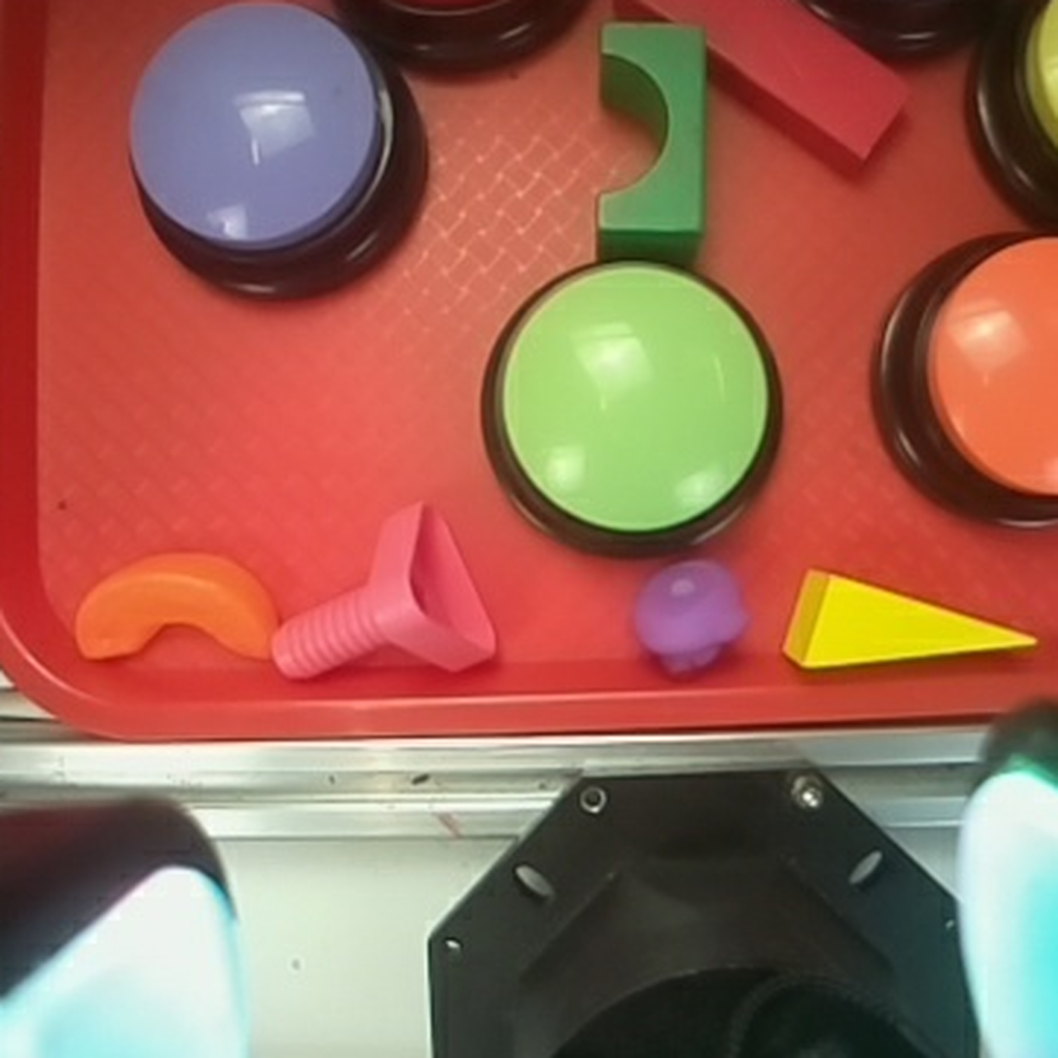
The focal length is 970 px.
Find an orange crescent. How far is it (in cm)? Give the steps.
Position in the image: (174, 608)
Edge pixels: (77, 608), (274, 608)
Span in pixels = 274 - 77 = 197 px
Physical span ~ 5.5 cm
Depth = focal length * physical span / span in pixels = 970 * 5.5 / 197 = 27.1 cm
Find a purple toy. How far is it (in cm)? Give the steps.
Position in the image: (690, 613)
Edge pixels: (641, 641), (740, 591)
Span in pixels = sqrt((740 - 641)**2 + (641 - 591)**2) = 111 px
Physical span ~ 3.1 cm
Depth = focal length * physical span / span in pixels = 970 * 3.1 / 111 = 27.1 cm
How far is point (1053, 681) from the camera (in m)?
0.276
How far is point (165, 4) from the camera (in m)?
0.292
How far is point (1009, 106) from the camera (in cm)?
27.8
